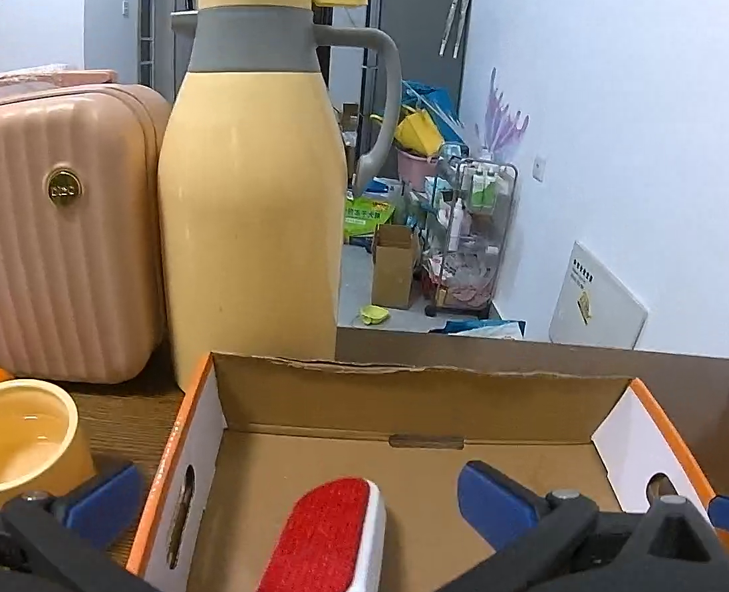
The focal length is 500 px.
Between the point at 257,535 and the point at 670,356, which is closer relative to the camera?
the point at 257,535

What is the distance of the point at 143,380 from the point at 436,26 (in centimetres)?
275.0

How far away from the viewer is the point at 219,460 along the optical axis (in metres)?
0.321

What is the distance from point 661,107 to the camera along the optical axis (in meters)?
0.990

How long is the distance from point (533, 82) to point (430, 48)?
1070 millimetres

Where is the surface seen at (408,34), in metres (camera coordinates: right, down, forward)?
(0.287, -1.481, 2.545)

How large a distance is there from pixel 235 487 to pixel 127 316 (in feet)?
0.482

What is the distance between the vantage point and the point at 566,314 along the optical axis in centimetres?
142.3

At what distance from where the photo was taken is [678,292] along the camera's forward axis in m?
0.946

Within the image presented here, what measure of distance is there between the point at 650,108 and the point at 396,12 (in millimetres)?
1899

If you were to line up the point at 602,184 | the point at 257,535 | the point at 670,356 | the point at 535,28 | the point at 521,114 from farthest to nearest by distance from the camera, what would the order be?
the point at 521,114 → the point at 535,28 → the point at 602,184 → the point at 670,356 → the point at 257,535

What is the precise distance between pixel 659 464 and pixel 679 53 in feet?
3.441

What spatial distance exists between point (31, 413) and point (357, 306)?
188.2 cm

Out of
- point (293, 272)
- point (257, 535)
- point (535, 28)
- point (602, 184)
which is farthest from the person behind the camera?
point (535, 28)

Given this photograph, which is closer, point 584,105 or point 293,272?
point 293,272

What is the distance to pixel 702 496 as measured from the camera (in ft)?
0.808

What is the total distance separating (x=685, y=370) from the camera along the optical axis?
1.693 ft

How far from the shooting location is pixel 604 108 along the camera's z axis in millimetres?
1255

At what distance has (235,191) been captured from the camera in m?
0.305

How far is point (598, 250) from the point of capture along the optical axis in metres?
1.296

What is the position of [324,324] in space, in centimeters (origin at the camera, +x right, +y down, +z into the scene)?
(-3.1, 2.2, 38.9)

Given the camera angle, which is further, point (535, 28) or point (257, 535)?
point (535, 28)

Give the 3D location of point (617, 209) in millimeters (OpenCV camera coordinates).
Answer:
(685, -244, 1206)
